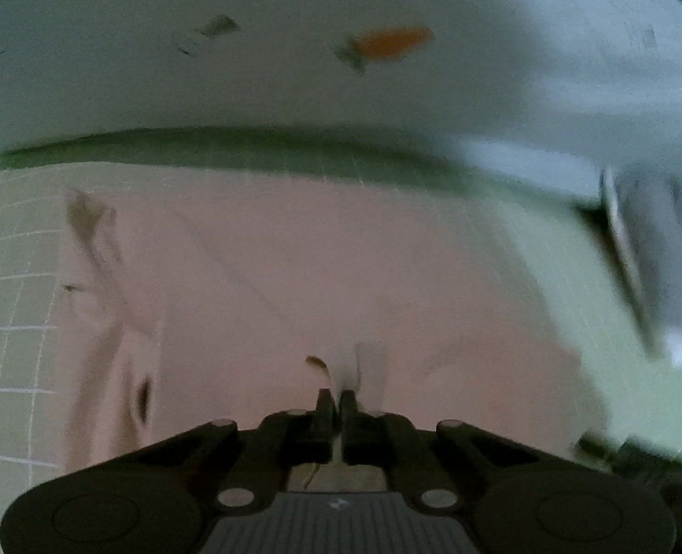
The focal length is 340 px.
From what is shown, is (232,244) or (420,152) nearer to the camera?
(232,244)

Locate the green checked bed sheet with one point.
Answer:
(11, 267)

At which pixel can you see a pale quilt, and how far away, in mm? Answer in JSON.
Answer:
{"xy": [199, 81], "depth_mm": 238}

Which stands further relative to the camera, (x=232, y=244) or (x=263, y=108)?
(x=263, y=108)

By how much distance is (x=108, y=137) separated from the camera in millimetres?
277

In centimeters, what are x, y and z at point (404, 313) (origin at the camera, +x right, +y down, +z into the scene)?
(4.7, 2.7, 25.2)

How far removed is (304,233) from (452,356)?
0.149 m

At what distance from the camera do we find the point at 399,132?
34.6 cm

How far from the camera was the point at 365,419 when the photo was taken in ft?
0.331

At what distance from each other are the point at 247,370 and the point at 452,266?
0.663 feet

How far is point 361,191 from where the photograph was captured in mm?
328

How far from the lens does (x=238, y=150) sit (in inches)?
12.56

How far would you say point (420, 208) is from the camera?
340 mm

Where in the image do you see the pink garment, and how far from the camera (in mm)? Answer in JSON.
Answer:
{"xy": [292, 279], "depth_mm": 241}

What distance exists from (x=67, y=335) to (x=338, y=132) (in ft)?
0.999

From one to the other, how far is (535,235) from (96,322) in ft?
1.525

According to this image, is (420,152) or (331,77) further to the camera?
(420,152)

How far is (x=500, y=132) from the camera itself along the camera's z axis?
0.348 metres

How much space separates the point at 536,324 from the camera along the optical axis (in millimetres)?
291

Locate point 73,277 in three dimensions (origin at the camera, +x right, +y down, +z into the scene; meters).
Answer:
(-0.193, -0.006, 0.193)
